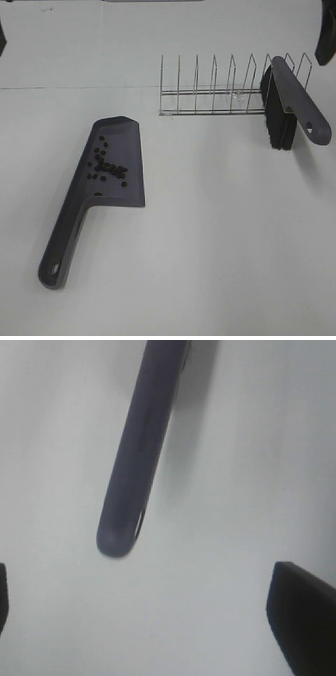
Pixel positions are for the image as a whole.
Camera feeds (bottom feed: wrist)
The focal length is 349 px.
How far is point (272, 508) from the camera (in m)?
0.346
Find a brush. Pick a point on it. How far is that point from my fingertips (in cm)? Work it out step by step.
Where the fingertips would meet: pixel (138, 586), depth ≈ 12.0 cm
Brush: pixel (145, 445), depth ≈ 22.6 cm
Ahead = object depth − fingertip depth = 22.6 − 12.0 = 10.6 cm
Right of the fingertips ≈ 0.4 cm
Down from the fingertips ≈ -6.4 cm
Total distance = √(ahead² + right² + down²) = √(10.6² + 0.4² + (-6.4)²) = 12.4 cm
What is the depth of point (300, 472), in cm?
34.3
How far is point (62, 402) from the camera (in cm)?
35.3
